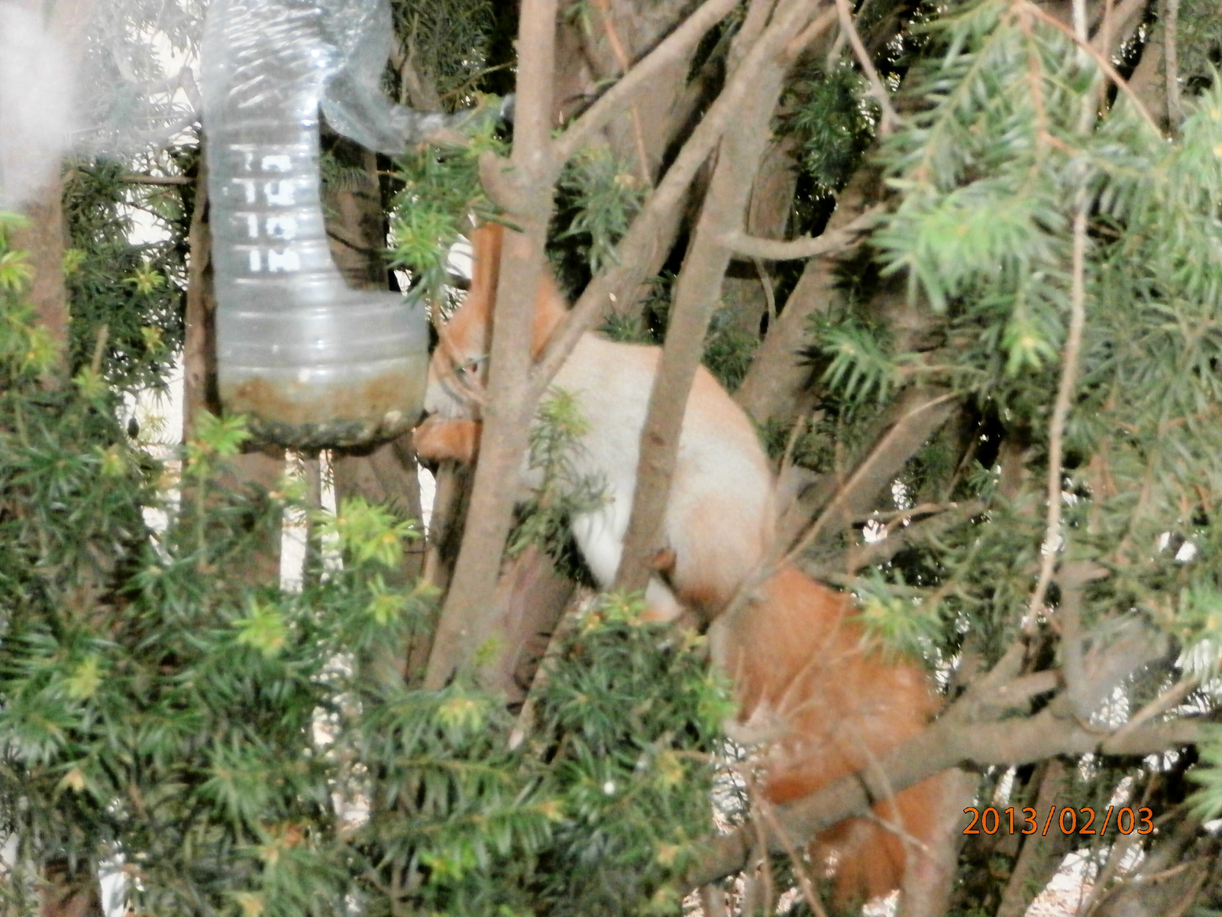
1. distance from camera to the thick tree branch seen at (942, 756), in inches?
The thick tree branch seen at (942, 756) sits about 39.8 in away.
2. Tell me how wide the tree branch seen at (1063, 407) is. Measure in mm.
7 mm, roughly.
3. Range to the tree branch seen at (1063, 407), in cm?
That's 84.9 cm.
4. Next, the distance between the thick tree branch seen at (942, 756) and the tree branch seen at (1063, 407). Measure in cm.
I'd say 24.6 cm.
